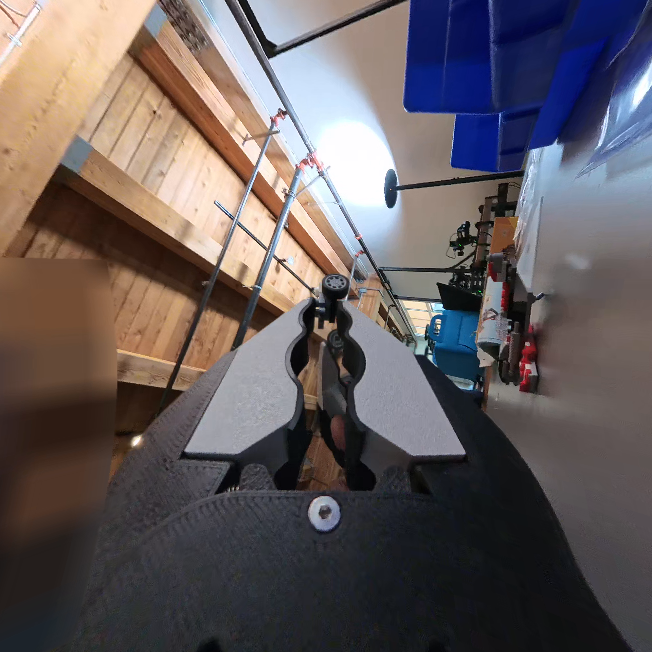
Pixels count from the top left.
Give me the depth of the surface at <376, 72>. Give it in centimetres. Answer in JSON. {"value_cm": 235.0}
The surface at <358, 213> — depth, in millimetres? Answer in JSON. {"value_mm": 4109}
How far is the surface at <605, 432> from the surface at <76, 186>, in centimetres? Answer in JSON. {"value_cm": 272.6}
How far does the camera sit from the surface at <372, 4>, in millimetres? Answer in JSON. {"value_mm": 1190}
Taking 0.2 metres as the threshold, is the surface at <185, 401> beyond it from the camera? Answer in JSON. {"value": false}
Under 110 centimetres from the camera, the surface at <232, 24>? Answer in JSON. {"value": false}
